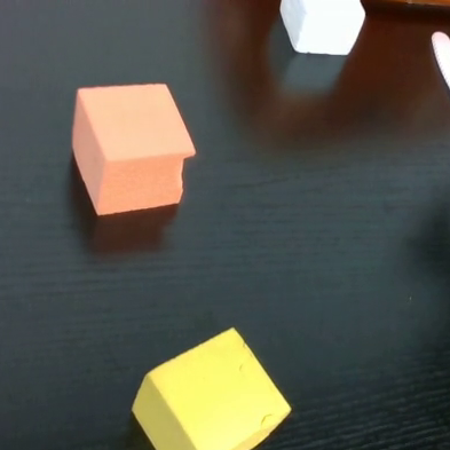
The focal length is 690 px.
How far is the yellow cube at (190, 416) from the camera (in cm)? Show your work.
Actual span ~ 4.8 cm
Edge pixels: (151, 442), (263, 370)
Span in the image = sqrt((263 - 151)**2 + (442 - 370)**2) = 133 px
Depth = focal length * actual span / span in the image = 690 * 4.8 / 133 = 24.9 cm
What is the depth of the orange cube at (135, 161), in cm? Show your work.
Actual span ~ 5.1 cm
Edge pixels: (125, 87), (142, 209)
Span in the image = sqrt((142 - 125)**2 + (209 - 87)**2) = 123 px
Depth = focal length * actual span / span in the image = 690 * 5.1 / 123 = 28.6 cm
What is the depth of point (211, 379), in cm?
23.4
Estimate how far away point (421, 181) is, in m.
0.378
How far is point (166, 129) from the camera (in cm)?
28.4
